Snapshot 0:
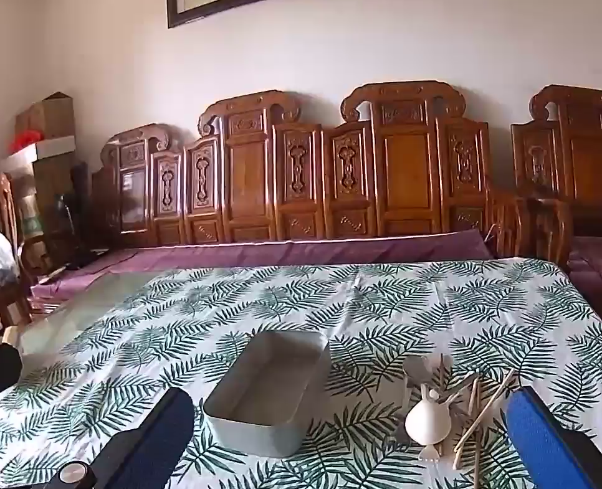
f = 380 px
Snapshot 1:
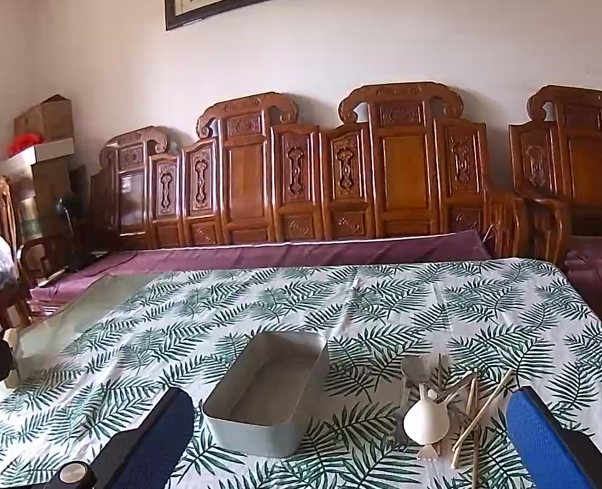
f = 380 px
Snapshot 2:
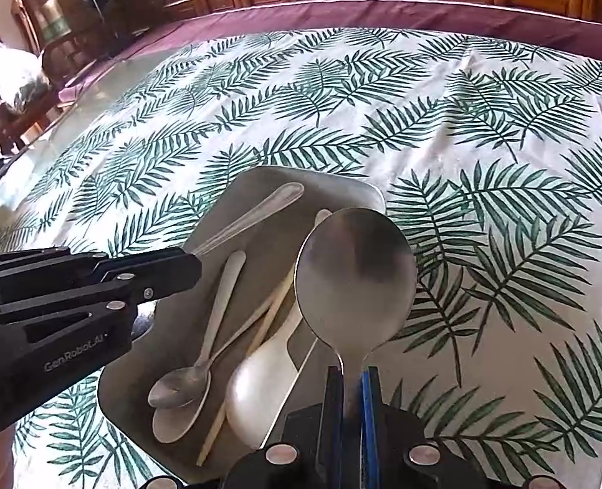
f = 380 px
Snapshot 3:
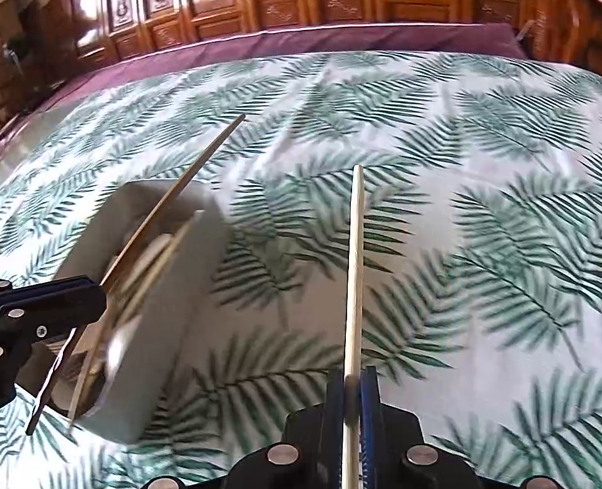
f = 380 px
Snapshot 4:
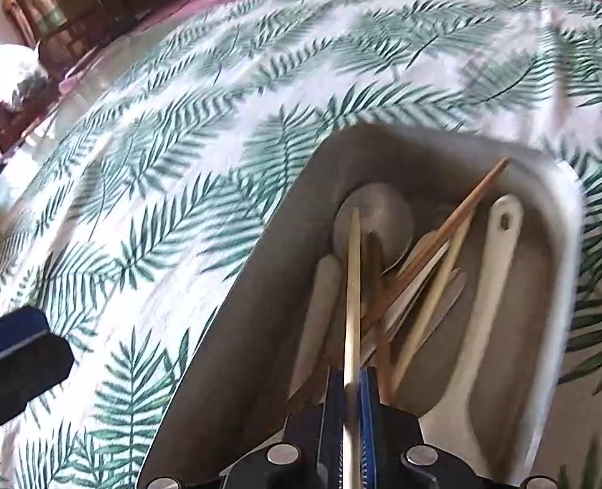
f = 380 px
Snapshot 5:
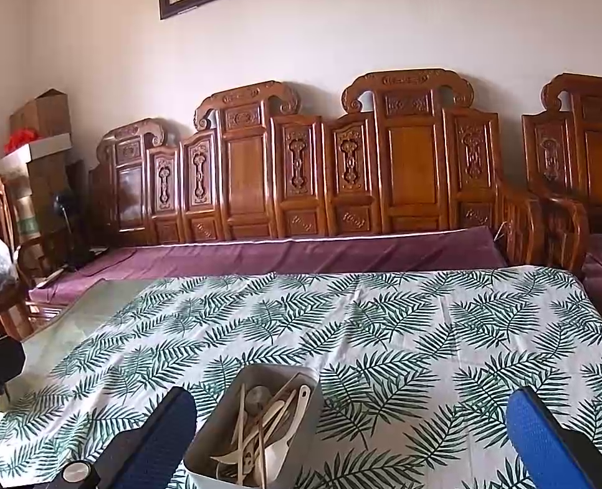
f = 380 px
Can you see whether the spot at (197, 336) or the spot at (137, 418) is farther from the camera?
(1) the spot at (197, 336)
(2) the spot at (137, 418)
1
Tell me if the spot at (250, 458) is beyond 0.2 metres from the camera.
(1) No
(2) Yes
2
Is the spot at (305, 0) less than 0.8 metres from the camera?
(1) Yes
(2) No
2
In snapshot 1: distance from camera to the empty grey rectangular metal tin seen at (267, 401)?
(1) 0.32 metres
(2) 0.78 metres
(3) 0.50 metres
3
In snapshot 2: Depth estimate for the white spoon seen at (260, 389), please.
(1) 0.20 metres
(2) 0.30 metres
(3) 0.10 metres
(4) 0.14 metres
1
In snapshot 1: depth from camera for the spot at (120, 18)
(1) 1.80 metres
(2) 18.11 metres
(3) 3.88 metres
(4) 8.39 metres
1
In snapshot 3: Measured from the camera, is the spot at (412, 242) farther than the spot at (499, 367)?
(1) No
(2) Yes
2
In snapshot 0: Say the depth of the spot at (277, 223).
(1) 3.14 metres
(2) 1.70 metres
2
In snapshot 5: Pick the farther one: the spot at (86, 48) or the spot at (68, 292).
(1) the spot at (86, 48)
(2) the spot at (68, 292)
1
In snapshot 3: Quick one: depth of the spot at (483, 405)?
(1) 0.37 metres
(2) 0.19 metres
2
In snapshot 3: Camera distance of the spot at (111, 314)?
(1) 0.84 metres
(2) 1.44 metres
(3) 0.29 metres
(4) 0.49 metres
3
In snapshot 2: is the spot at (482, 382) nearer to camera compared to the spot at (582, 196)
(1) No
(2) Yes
2
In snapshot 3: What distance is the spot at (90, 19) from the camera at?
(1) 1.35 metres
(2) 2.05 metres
1
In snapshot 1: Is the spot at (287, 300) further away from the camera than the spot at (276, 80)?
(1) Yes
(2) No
2
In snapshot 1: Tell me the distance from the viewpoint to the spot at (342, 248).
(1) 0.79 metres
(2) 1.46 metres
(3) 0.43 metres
2
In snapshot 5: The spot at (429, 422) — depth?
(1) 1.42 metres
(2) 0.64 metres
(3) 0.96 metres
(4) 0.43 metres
4
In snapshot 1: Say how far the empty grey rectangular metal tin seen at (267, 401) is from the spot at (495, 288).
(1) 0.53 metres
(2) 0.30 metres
1
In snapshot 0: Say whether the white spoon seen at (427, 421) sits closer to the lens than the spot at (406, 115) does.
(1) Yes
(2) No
1
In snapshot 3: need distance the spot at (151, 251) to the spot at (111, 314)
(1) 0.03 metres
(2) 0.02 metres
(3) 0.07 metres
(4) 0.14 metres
3
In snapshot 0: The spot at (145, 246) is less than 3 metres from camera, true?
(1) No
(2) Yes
2
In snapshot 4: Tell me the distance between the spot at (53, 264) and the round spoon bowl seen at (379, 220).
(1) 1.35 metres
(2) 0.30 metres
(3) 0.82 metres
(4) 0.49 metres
2
